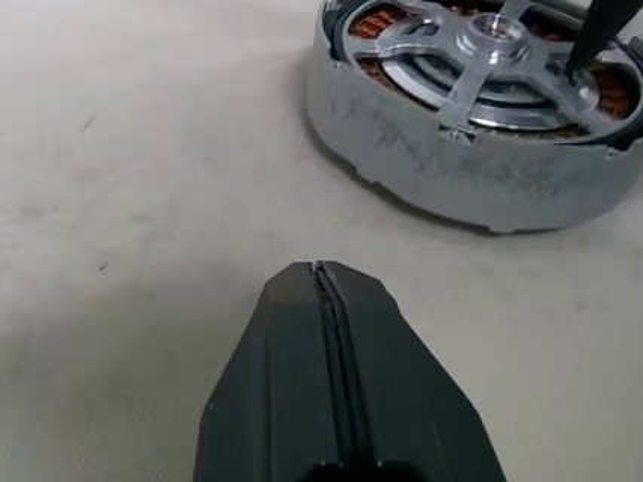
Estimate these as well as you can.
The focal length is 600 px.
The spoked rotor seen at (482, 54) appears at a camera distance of 15.5 centimetres.
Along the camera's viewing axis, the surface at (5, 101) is 15.8 centimetres out.
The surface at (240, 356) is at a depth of 7.5 centimetres.
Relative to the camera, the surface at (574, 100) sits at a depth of 14.9 centimetres.
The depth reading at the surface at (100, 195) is 14.0 centimetres.
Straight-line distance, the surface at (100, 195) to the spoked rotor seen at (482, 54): 10.2 centimetres.
